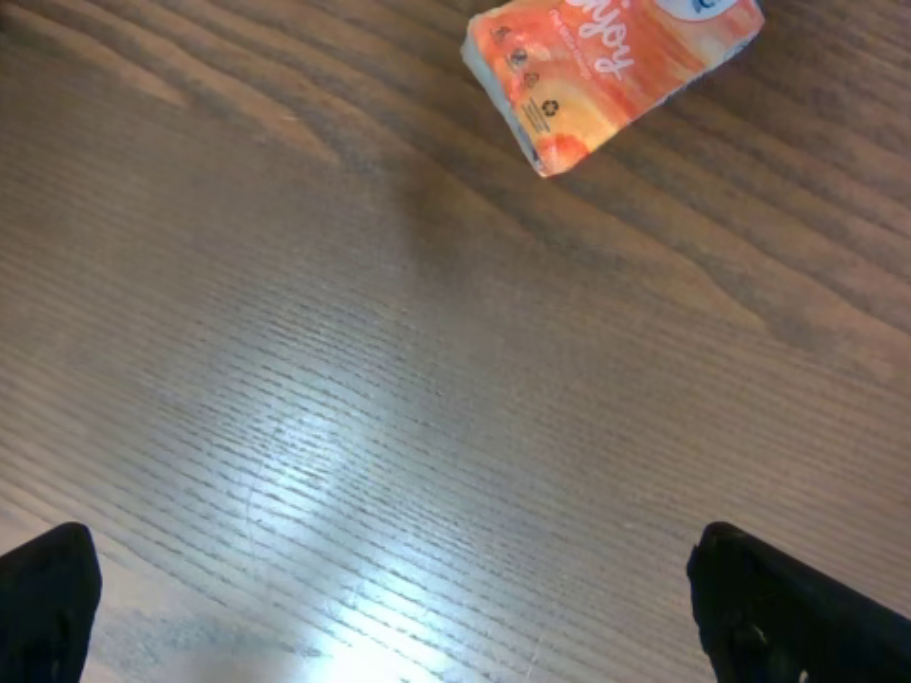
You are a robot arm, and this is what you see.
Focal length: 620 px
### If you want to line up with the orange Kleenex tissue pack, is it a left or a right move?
Right

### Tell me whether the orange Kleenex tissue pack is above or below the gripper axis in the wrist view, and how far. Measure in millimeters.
Up: 66 mm

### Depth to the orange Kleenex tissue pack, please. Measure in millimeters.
177 mm

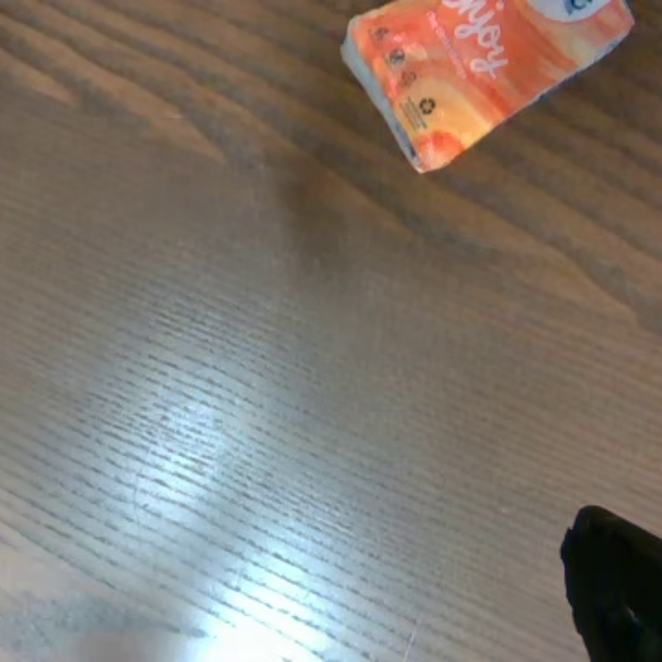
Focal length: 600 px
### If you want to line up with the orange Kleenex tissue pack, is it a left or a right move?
Right

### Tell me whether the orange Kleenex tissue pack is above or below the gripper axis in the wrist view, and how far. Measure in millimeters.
Up: 66 mm

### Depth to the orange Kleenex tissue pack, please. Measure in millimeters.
177 mm

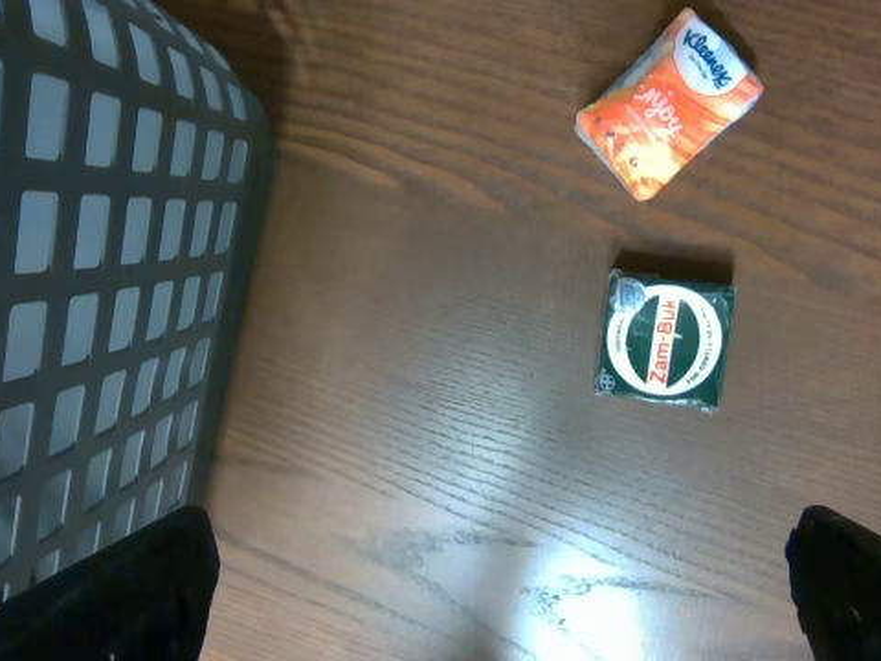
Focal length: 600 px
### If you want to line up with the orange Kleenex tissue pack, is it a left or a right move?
Right

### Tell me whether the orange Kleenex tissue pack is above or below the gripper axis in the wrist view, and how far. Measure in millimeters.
Up: 52 mm

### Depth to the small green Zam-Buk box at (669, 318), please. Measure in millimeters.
294 mm

